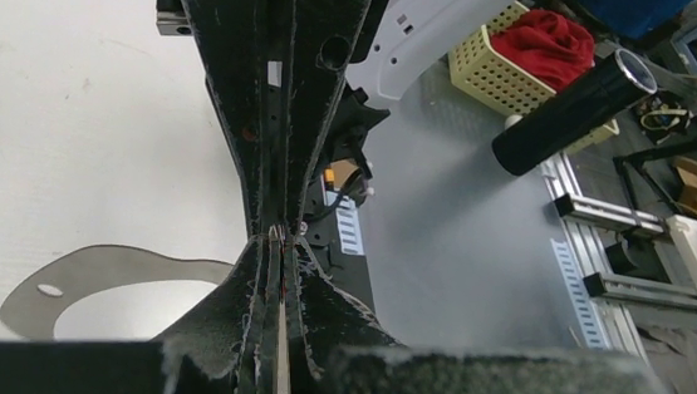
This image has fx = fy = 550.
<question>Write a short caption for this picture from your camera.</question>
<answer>A black gripper hangs over a pale work surface, with a dark cylinder and a basket of red cloth off to the right.</answer>
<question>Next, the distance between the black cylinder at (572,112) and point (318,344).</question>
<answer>29.3 inches.</answer>
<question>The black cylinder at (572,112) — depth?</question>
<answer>29.4 inches.</answer>
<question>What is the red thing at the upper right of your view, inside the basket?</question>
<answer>A crumpled piece of red cloth</answer>
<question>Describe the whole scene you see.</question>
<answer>Your worn black gripper fills the middle of the view, above a white surface with a flat, curved grey piece lying on the left. To the right, a black cylinder stands on a grey surface near a pale yellow basket holding red cloth. Metal framing and assorted clutter are visible along the right side.</answer>
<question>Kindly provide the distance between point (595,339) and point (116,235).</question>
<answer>24.4 inches.</answer>
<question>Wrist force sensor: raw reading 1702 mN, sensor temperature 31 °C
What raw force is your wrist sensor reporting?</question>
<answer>My wrist force sensor reports 1702 mN.</answer>
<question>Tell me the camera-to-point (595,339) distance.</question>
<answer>29.6 inches.</answer>
